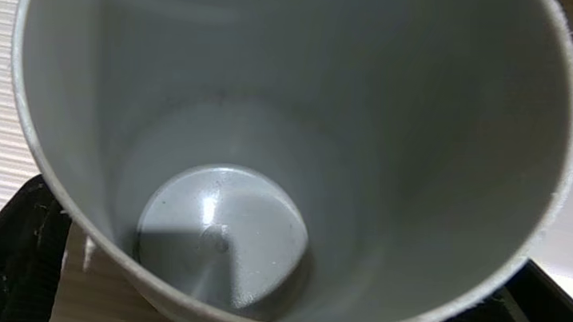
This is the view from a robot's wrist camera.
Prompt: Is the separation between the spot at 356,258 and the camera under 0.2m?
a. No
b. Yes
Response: b

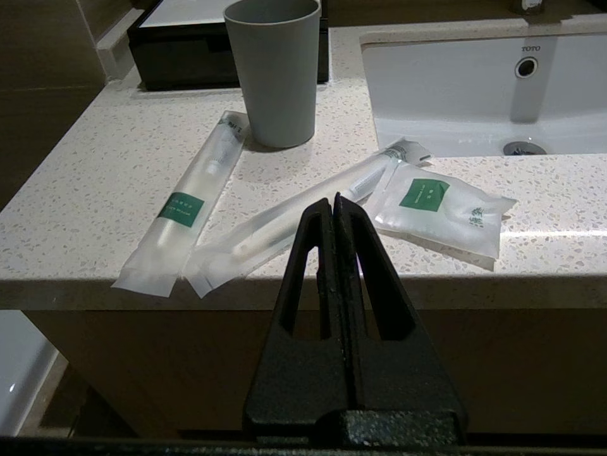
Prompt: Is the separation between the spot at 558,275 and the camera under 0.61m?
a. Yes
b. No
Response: a

